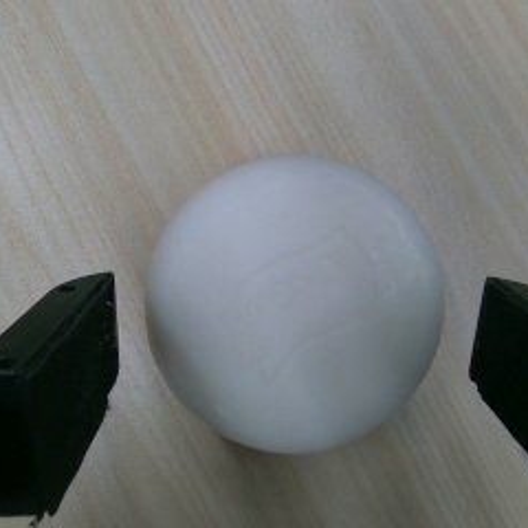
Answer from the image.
Does the white ball @ (295, 302) measure less than 10 cm from side to side? (Y/N)
=> Y
So how far away from us is the white ball @ (295, 302) in this picture? Give it in centimeters. Number only.
=> 10.0
